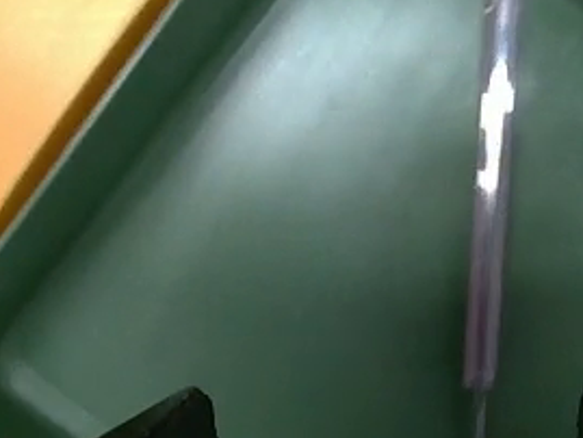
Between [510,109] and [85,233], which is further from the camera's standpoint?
[85,233]

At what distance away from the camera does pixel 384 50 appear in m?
0.242

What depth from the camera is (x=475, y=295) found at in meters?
0.240

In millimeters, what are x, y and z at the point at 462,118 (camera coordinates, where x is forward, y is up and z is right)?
(241, 29, 49)

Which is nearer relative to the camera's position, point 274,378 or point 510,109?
point 510,109

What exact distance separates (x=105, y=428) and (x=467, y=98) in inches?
5.78

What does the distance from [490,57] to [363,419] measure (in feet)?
0.371

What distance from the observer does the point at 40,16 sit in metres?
0.254

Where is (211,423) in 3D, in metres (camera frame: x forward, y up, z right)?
(0.150, -0.036, -0.014)

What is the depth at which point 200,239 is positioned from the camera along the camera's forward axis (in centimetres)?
25.6

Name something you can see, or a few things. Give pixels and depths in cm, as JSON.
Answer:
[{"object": "purplish handle", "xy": [488, 196], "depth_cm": 23.9}, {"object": "dark green tray", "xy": [63, 291], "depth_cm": 26.2}]

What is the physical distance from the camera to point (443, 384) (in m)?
0.250

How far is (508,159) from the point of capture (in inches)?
9.40

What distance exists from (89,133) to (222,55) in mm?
56

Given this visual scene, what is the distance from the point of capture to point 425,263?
9.72 inches

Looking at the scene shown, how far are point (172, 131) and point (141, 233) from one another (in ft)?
0.101

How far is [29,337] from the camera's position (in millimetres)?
265
